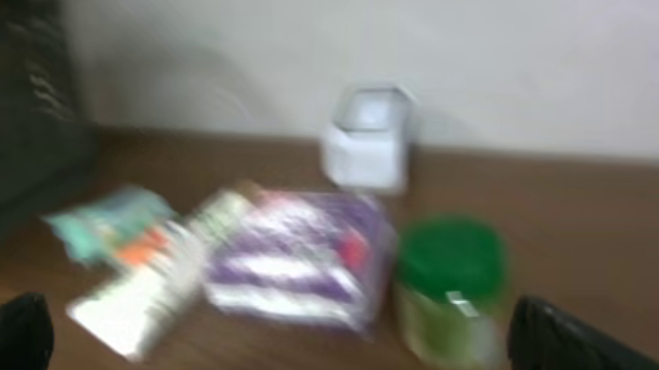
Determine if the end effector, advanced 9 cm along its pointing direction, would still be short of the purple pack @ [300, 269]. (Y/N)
Y

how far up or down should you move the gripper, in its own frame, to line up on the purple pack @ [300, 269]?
down: 15.8 cm

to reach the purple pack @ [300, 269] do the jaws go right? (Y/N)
Y

